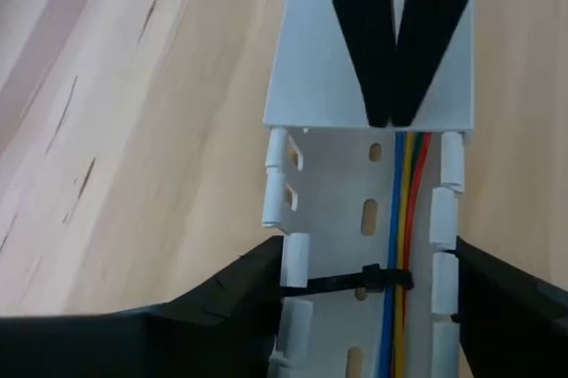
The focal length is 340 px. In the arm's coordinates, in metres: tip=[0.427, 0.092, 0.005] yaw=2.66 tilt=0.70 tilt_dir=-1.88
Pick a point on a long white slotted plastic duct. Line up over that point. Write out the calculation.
Long white slotted plastic duct: pixel (362, 210)
Spot straight below the gripper: (367, 255)
Offset right in the image ≈ -0.002 m
Offset up in the image ≈ 0.016 m
Image right, in the arm's axes = (cos(yaw), sin(yaw)) = (cos(2.66), sin(2.66)) = (-0.886, 0.463)
Image up, in the arm's axes = (-sin(yaw), cos(yaw)) = (-0.463, -0.886)
Move = offset right · image right + offset up · image up = -0.002 · (-0.886, 0.463) + 0.016 · (-0.463, -0.886) = (-0.006, -0.015) m
Goal = tip + move = (0.427, 0.092) + (-0.006, -0.015) = (0.421, 0.077) m
Length of the move = √((-0.006)² + (-0.015)²) = 0.016 m
Lined up before the move (within 0.02 m)? 0.016 < 0.02, so yes
